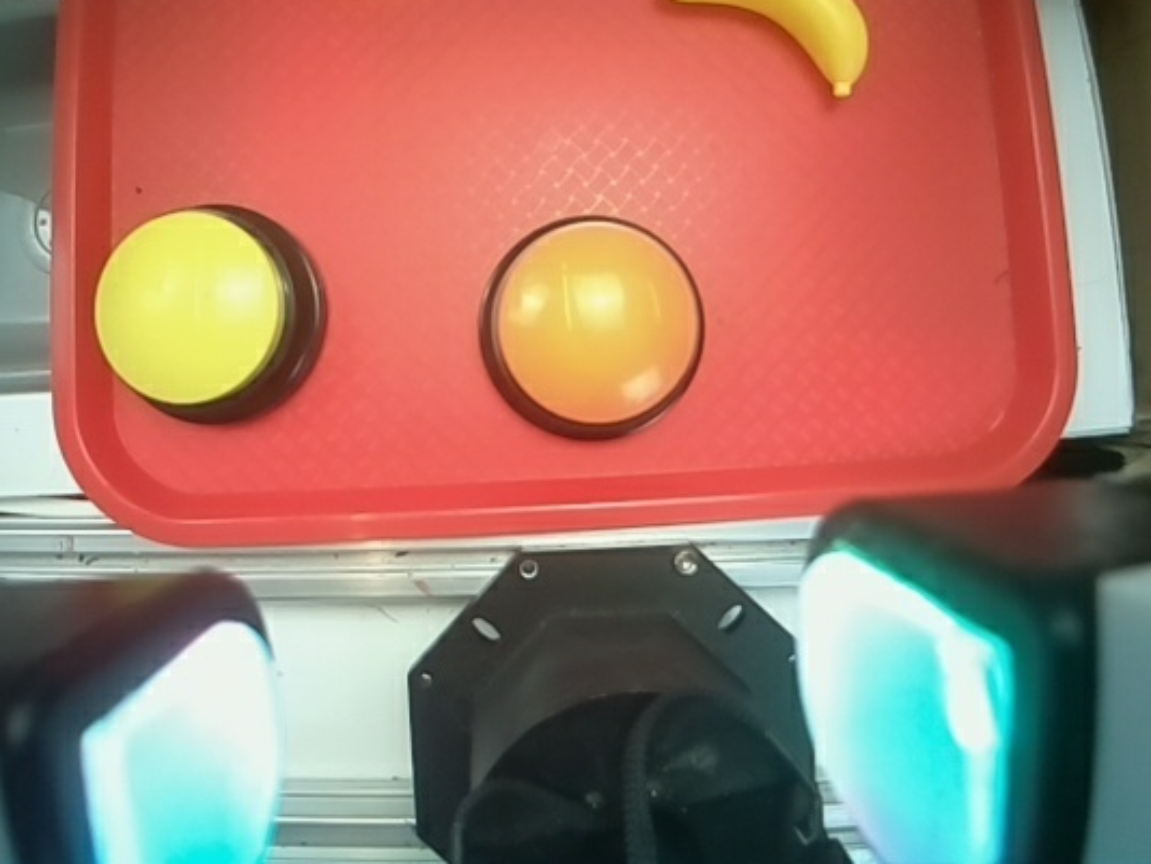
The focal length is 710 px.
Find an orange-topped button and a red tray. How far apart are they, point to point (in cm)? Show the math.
Orange-topped button: at (595, 326), depth: about 27.9 cm
Red tray: at (539, 115), depth: about 31.6 cm
Offset across the image: about 9.8 cm
Depth offset = 31.6 - 27.9 = 3.7 cm
Straight-line distance = sqrt(offset across the image^2 + depth offset^2) = sqrt(9.8^2 + 3.7^2) = 10.5 cm
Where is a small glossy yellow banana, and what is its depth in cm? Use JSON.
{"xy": [774, 9], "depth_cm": 30.5}
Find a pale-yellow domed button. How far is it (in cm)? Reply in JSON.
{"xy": [195, 311], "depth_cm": 26.9}
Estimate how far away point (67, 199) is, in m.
0.299
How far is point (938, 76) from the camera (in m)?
0.320
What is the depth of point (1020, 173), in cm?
31.2
